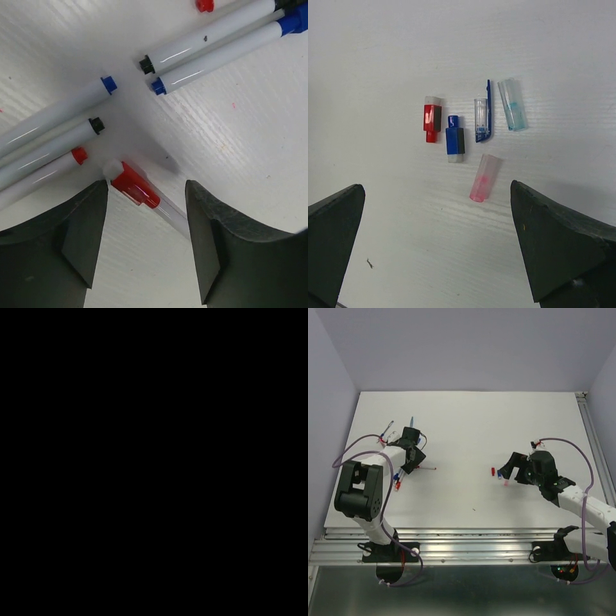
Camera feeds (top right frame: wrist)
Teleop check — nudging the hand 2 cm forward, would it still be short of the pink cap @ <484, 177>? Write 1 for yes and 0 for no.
1

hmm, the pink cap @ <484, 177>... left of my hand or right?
right

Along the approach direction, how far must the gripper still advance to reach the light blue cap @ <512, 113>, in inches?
2.5 in

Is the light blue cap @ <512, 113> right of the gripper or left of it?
right

